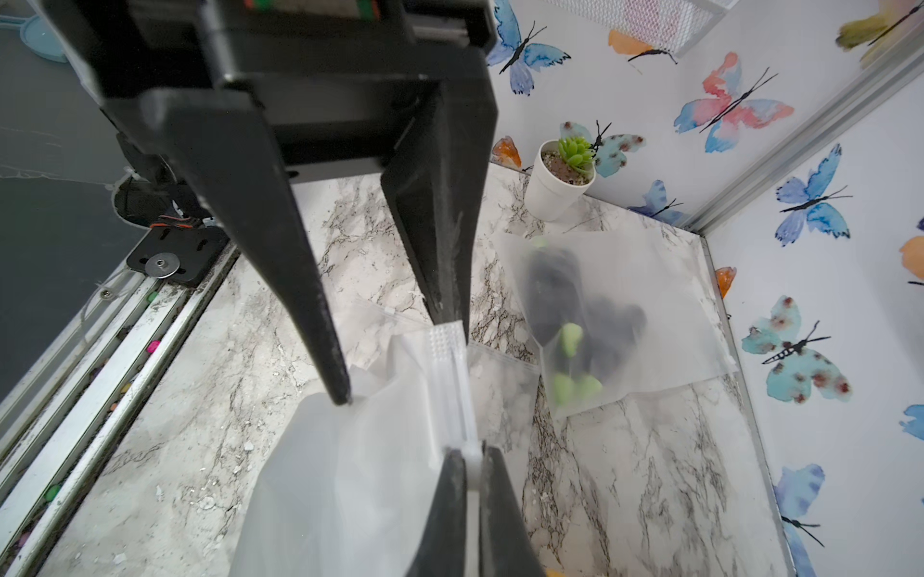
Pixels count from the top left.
0.18m wide hole, the small potted succulent pass or not
(Y/N)
Answer:
Y
Tell me how far into the scene the small potted succulent sits, measured from the camera. Use m. Roughly is fine. Tell me briefly.
Answer:
Estimated at 0.47m.
